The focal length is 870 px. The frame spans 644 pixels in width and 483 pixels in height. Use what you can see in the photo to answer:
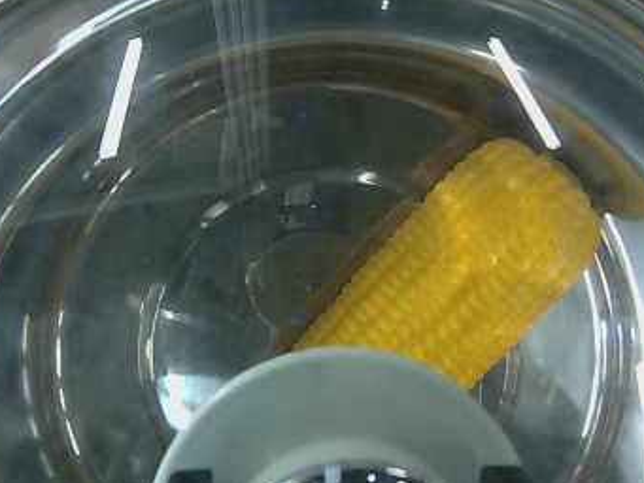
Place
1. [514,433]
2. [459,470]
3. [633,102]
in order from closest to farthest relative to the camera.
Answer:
[459,470]
[633,102]
[514,433]

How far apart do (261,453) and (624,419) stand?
0.14 m

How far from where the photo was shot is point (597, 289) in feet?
0.86

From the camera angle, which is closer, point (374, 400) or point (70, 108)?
point (374, 400)

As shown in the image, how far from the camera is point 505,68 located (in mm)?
220

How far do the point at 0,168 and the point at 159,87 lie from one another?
45mm

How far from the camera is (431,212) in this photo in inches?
10.24

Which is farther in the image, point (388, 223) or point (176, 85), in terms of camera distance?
point (388, 223)

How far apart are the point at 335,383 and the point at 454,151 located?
120 millimetres

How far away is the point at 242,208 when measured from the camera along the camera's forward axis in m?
0.28

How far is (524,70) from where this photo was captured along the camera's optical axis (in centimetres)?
21.7

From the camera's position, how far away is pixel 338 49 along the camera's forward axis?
0.23 metres

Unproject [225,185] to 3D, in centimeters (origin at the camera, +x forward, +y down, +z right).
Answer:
(26.8, -1.7, -3.0)

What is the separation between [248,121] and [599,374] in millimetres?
128

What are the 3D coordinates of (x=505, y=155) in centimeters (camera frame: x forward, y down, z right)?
(25.2, -2.5, 5.3)

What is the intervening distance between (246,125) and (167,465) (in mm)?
119

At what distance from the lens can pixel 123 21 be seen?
20.4 cm

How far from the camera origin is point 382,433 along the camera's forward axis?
0.509 ft

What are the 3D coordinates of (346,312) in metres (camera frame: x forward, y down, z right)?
(0.266, 0.021, 0.007)

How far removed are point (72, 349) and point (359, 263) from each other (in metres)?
0.10

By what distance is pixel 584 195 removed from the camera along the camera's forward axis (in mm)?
248

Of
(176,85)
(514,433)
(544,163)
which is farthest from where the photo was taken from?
(514,433)

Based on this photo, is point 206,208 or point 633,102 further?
point 206,208
